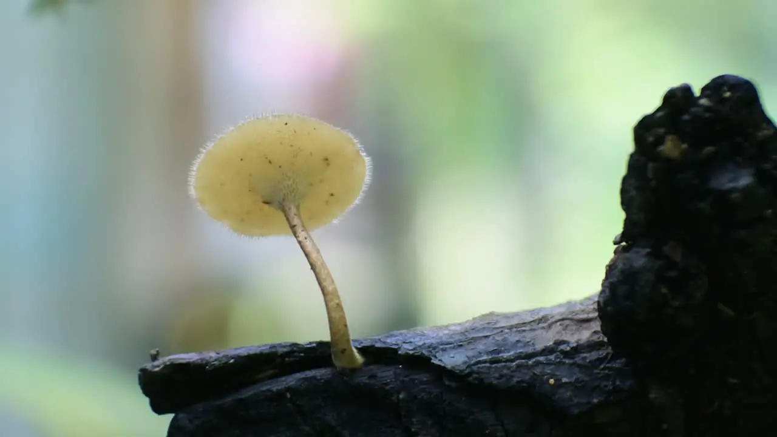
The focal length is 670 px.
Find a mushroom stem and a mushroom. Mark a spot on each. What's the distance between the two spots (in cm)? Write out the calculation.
Mushroom stem: at (328, 292), depth ~ 8.9 cm
Mushroom: at (286, 193), depth ~ 9.3 cm
Offset across the image ~ 1.5 cm
Depth offset = 9.3 - 8.9 = 0.4 cm
Total distance = sqrt(offset across the image**2 + depth offset**2) = sqrt(1.5**2 + 0.4**2) = 1.6 cm
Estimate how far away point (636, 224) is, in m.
0.076
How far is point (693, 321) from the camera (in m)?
0.075
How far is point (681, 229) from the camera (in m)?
0.076
